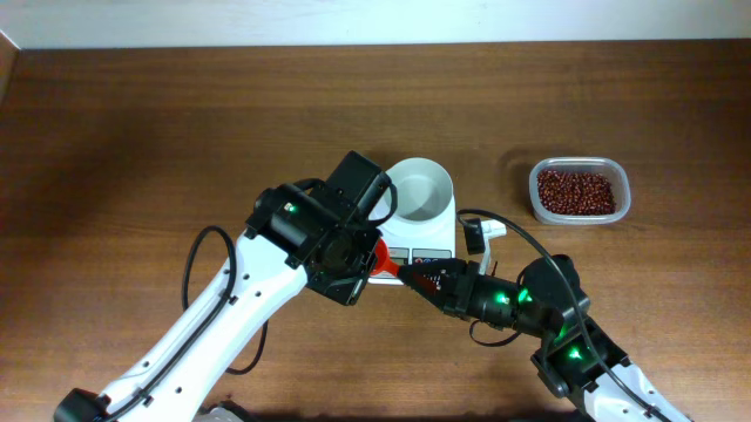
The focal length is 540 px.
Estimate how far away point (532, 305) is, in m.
0.580
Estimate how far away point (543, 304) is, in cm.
56.2
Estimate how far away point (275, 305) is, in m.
0.470
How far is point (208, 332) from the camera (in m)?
0.429
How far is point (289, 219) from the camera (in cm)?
47.3
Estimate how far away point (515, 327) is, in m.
0.641
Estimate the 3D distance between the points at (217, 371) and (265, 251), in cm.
10.5
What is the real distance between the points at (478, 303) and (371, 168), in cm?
22.7
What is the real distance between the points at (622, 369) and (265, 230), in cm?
39.8
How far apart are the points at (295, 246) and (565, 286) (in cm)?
29.1
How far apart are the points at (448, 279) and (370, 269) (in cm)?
9.9
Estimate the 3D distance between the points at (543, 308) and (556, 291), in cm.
2.5
